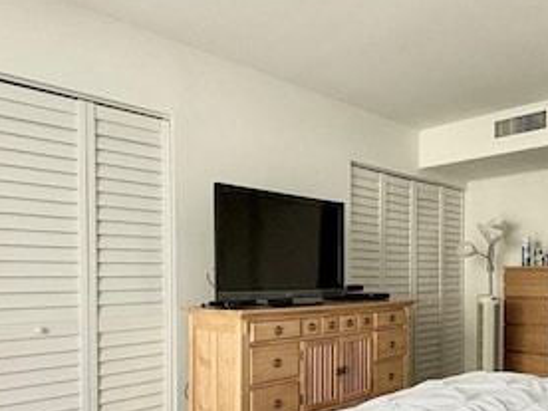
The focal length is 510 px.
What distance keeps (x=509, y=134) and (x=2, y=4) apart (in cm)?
336

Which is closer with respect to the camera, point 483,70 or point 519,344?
point 483,70

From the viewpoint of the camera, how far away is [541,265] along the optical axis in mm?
4395

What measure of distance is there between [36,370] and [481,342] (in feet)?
11.8

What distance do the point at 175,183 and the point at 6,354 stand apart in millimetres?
1225

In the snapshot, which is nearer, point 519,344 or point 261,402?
point 261,402

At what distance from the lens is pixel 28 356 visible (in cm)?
236

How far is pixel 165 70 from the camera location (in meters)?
3.04

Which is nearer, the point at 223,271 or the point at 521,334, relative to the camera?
the point at 223,271

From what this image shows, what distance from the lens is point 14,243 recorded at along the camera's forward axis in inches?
95.3

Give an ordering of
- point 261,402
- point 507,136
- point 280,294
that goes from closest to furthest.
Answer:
1. point 261,402
2. point 280,294
3. point 507,136

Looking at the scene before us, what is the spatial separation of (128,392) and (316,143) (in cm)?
211

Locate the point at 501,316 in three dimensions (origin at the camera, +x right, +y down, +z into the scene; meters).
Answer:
(2.00, 1.00, 4.31)

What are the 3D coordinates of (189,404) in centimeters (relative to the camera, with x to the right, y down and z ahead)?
(-47, 114, 278)

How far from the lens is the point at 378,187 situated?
4227mm

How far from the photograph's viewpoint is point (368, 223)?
411 cm

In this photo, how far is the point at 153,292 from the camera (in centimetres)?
284

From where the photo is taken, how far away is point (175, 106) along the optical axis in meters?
3.05

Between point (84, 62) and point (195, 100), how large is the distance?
64cm

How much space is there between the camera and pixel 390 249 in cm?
422

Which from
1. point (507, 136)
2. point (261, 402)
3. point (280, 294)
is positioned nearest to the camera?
point (261, 402)

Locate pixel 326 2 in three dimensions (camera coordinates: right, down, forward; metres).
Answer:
(0.26, -0.92, 2.65)

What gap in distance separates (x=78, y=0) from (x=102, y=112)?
0.50m
